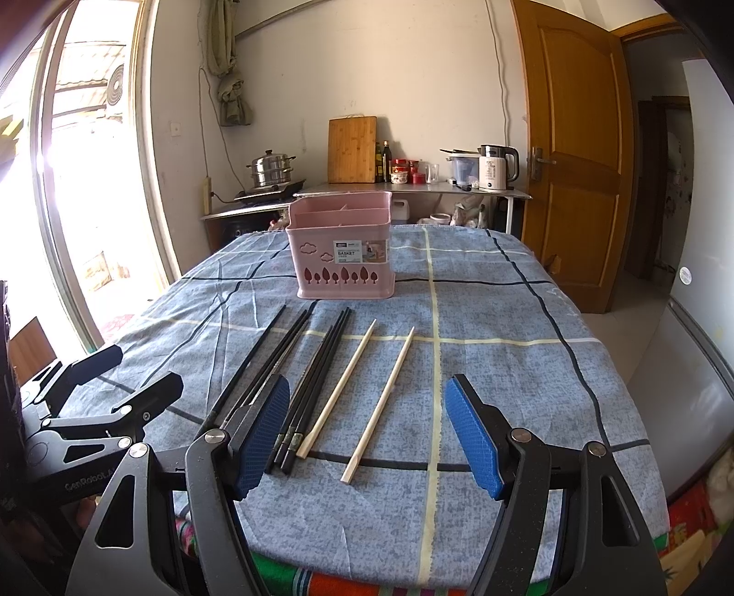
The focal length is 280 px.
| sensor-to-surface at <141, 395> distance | 0.115 metres. |
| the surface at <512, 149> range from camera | 1.060 metres. |
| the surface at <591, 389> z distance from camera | 0.211 metres. |
